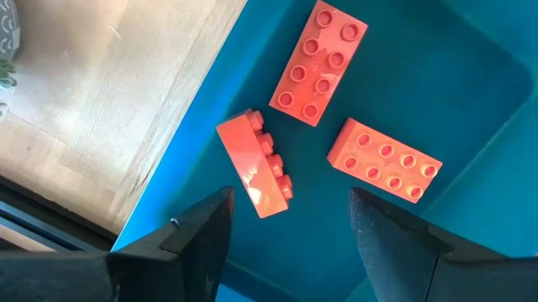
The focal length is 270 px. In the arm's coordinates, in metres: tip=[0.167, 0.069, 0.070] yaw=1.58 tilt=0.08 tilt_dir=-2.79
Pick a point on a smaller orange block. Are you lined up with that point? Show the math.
Smaller orange block: pixel (368, 155)
Going straight down, the gripper lands at: (288, 148)
Gap right in the picture ≈ 0.049 m
Gap up in the picture ≈ 0.001 m
Picture right, in the arm's axes = (cos(yaw), sin(yaw)) = (cos(1.58), sin(1.58)) = (-0.009, 1.000)
Picture up, in the arm's axes = (-sin(yaw), cos(yaw)) = (-1.000, -0.009)
Move = gap right × picture right + gap up × picture up = 0.049 × (-0.009, 1.000) + 0.001 × (-1.000, -0.009) = (-0.001, 0.049) m
Goal = tip + move = (0.167, 0.069) + (-0.001, 0.049) = (0.166, 0.118) m
Length of the move = √((-0.001)² + 0.049²) = 0.049 m
Lined up (within 0.02 m)? 0.049 ≥ 0.02, so no
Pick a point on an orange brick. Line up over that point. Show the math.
Orange brick: pixel (333, 33)
Going straight down, the gripper lands at: (288, 148)
Gap right in the picture ≈ 0.023 m
Gap up in the picture ≈ 0.072 m
Picture right, in the arm's axes = (cos(yaw), sin(yaw)) = (cos(1.58), sin(1.58)) = (-0.009, 1.000)
Picture up, in the arm's axes = (-sin(yaw), cos(yaw)) = (-1.000, -0.009)
Move = gap right × picture right + gap up × picture up = 0.023 × (-0.009, 1.000) + 0.072 × (-1.000, -0.009) = (-0.072, 0.022) m
Goal = tip + move = (0.167, 0.069) + (-0.072, 0.022) = (0.095, 0.091) m
Length of the move = √((-0.072)² + 0.022²) = 0.075 m
Lined up before the move (within 0.02 m)? 0.075 ≥ 0.02, so no
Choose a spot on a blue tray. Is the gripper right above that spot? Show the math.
Blue tray: pixel (438, 84)
Going straight down, the gripper lands at: (288, 148)
Gap right in the picture ≈ 0.097 m
Gap up in the picture ≈ 0.044 m
Picture right, in the arm's axes = (cos(yaw), sin(yaw)) = (cos(1.58), sin(1.58)) = (-0.009, 1.000)
Picture up, in the arm's axes = (-sin(yaw), cos(yaw)) = (-1.000, -0.009)
Move = gap right × picture right + gap up × picture up = 0.097 × (-0.009, 1.000) + 0.044 × (-1.000, -0.009) = (-0.045, 0.097) m
Goal = tip + move = (0.167, 0.069) + (-0.045, 0.097) = (0.122, 0.166) m
Length of the move = √((-0.045)² + 0.097²) = 0.107 m
Lined up (within 0.02 m)? 0.107 ≥ 0.02, so no
